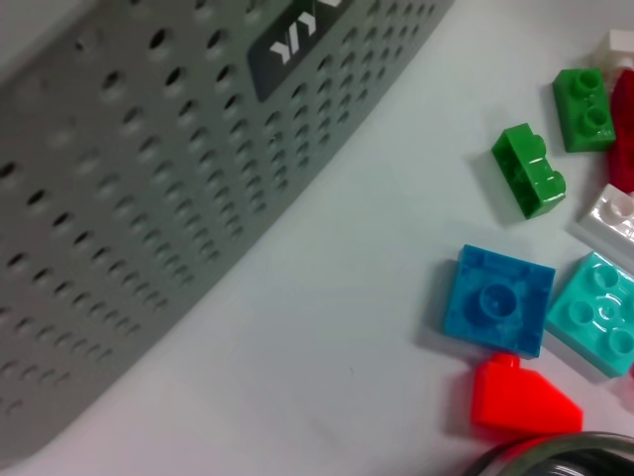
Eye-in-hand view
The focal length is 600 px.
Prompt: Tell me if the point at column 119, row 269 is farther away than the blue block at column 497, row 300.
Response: nope

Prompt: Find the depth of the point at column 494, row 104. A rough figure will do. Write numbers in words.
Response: twenty-three centimetres

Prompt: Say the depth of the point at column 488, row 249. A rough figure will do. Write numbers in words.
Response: twenty-two centimetres

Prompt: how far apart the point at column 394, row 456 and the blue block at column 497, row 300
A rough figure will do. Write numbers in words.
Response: six centimetres

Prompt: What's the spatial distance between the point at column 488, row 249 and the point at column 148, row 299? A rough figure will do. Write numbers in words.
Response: twelve centimetres

